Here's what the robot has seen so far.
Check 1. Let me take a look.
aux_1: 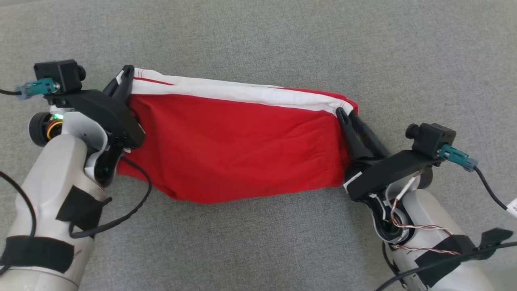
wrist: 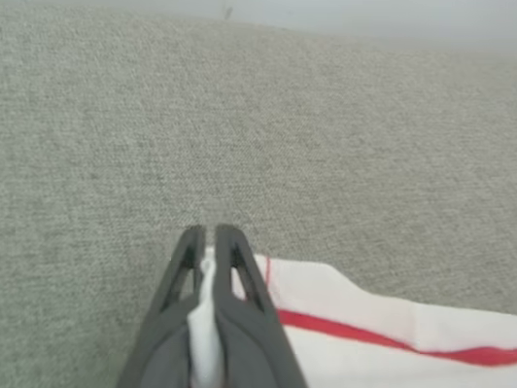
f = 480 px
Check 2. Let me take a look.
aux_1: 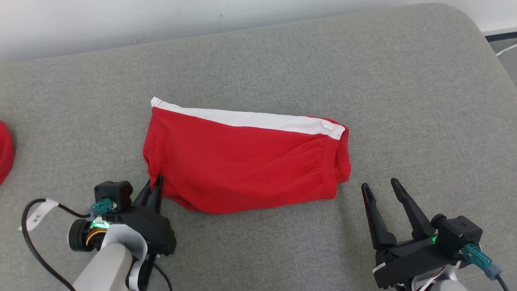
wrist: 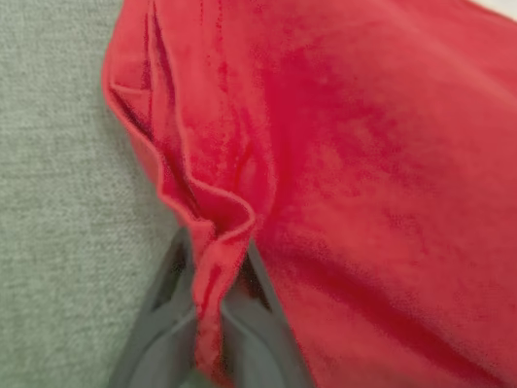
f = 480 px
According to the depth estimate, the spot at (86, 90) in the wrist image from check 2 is 11 cm from the camera.
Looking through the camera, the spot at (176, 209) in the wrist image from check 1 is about 13 cm away.
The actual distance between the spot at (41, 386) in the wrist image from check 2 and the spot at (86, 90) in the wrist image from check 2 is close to 7 cm.
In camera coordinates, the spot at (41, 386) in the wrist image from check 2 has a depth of 8 cm.
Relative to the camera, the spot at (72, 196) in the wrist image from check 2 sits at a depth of 10 cm.
